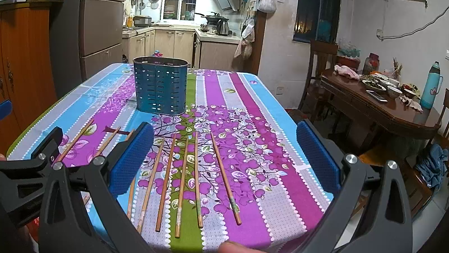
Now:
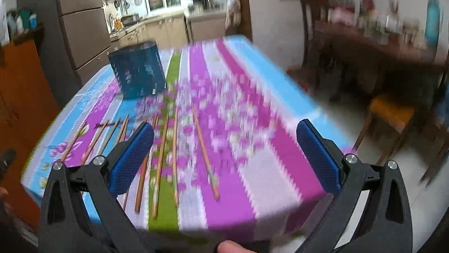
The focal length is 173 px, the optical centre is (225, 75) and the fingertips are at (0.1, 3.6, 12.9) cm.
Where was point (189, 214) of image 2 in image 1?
[213, 236]
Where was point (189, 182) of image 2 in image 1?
[212, 207]
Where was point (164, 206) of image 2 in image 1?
[187, 227]
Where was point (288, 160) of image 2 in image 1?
[298, 198]
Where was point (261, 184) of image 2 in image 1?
[276, 214]
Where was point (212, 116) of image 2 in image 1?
[232, 148]
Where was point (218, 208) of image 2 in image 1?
[239, 232]
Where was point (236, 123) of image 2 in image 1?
[253, 158]
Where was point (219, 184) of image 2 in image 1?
[240, 211]
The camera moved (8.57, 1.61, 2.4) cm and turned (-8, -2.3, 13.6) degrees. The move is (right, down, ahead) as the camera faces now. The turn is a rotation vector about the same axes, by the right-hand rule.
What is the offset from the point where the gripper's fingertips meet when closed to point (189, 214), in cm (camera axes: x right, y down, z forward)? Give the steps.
Same point in image 1: (213, 236)
Lens distortion: too large to triangulate
Depth ~ 16.5 cm
Right of the camera ~ -4.6 cm
Down from the camera ~ 17.8 cm
Offset = (right, down, depth) - fingertips = (-4.6, 17.8, 16.5) - (0.1, 3.6, 12.9) = (-4.7, 14.2, 3.6) cm
Would the fingertips close on that exact spot? no
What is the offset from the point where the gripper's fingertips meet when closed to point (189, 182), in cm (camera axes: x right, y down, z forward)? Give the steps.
Same point in image 1: (212, 207)
Lens distortion: too large to triangulate
Depth ~ 21.3 cm
Right of the camera ~ -5.2 cm
Down from the camera ~ 15.5 cm
Offset = (right, down, depth) - fingertips = (-5.2, 15.5, 21.3) - (0.1, 3.6, 12.9) = (-5.3, 11.9, 8.4) cm
Would the fingertips close on that exact spot? no
